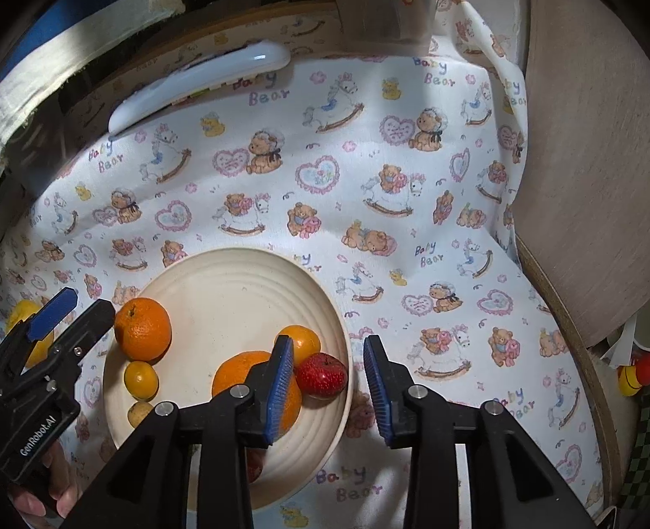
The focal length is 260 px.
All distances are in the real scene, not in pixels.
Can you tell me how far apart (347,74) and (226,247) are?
0.532 ft

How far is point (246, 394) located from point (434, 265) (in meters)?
0.22

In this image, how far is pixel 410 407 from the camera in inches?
2.71

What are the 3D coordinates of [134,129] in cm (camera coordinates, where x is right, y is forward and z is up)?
(-13.7, 12.9, 9.9)

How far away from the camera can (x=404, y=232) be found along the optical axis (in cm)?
21.8

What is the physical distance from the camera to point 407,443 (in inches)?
2.43

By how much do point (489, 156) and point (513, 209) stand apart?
0.06 meters

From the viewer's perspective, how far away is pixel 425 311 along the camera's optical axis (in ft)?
0.66

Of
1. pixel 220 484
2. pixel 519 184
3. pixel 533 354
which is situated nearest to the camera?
pixel 220 484

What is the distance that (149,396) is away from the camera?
0.14 meters

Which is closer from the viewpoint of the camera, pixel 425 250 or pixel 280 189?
pixel 280 189

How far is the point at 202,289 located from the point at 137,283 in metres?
0.10

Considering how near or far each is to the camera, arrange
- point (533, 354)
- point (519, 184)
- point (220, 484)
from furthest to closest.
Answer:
point (519, 184) > point (533, 354) > point (220, 484)

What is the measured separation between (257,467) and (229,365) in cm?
6.3

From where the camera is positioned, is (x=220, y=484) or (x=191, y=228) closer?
(x=220, y=484)

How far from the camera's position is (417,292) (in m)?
0.22

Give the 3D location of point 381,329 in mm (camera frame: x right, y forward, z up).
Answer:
(43, 186, -49)

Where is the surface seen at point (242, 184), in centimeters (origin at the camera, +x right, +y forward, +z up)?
(-6.7, 19.6, 6.6)

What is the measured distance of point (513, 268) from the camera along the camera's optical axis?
208 mm

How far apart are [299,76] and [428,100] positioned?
0.10m

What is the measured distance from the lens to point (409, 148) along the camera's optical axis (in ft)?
0.61

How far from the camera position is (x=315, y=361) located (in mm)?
127

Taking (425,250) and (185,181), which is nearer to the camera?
(185,181)
